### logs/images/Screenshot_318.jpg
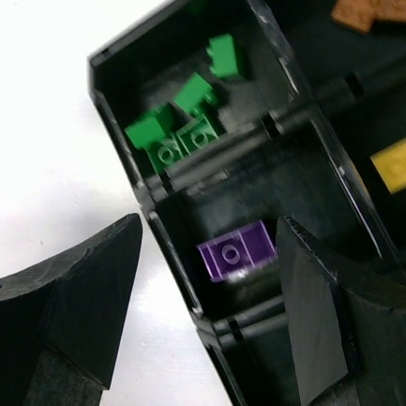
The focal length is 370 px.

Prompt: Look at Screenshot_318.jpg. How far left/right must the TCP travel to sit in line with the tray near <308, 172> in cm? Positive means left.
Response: -8.2

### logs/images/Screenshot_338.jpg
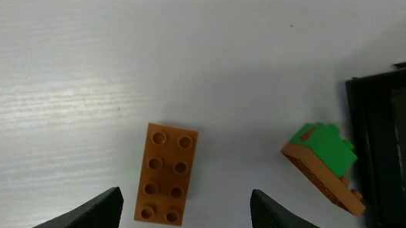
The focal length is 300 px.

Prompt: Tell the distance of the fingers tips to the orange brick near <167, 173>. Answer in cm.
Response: 4.1

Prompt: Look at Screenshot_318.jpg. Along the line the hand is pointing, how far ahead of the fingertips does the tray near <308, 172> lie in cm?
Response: 13.4

